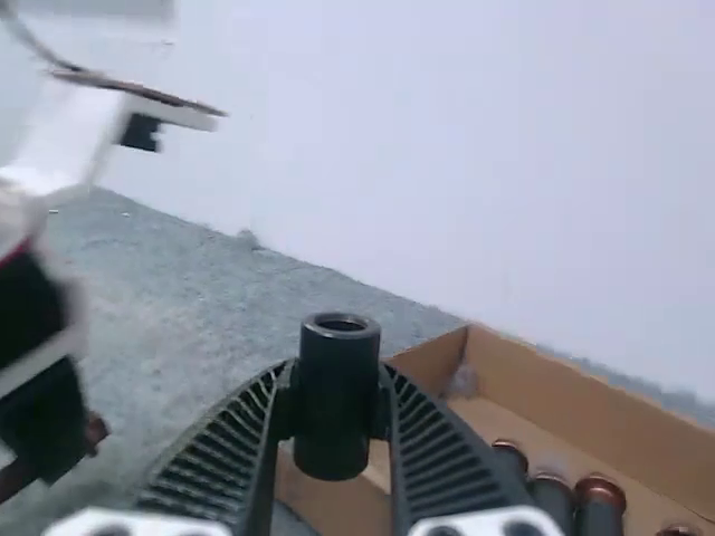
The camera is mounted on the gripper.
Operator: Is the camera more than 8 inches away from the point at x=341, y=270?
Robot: yes
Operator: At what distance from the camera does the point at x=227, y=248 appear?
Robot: ~20.3 inches
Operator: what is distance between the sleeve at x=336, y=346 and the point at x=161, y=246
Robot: ~16.8 inches
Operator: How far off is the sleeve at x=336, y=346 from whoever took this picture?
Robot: ~4.3 inches
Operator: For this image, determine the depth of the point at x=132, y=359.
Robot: ~11.0 inches
